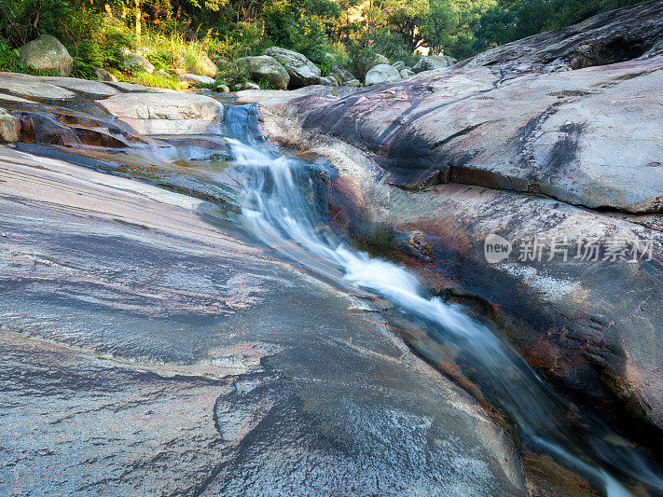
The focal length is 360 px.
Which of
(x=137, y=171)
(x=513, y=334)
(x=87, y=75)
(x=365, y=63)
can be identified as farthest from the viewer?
(x=365, y=63)

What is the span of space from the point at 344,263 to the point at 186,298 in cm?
233

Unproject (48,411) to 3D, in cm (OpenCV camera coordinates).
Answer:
(-89, 51, 108)

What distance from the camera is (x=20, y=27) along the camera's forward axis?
1011 cm

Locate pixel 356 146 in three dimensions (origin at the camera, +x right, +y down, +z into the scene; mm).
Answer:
(392, -1625, 5712)

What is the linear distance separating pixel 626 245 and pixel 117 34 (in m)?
14.8

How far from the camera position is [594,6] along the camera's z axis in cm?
1399

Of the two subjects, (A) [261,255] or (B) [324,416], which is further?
(A) [261,255]

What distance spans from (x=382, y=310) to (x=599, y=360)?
1.48 meters

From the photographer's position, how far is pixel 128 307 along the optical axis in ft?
5.74

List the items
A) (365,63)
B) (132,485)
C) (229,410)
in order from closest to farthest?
1. (132,485)
2. (229,410)
3. (365,63)

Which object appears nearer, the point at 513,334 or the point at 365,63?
the point at 513,334

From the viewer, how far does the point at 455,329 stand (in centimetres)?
304

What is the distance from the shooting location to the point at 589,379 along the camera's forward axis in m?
2.43

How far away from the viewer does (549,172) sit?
3488mm

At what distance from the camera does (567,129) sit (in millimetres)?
3781

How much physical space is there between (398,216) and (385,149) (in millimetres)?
1387

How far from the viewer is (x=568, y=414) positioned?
8.04 ft

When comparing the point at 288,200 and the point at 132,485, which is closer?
the point at 132,485

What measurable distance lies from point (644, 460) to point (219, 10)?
21.1 meters

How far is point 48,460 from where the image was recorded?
37.5 inches

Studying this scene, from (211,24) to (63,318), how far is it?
21105mm

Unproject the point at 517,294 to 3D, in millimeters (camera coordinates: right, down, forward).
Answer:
(1522, 375, 2979)
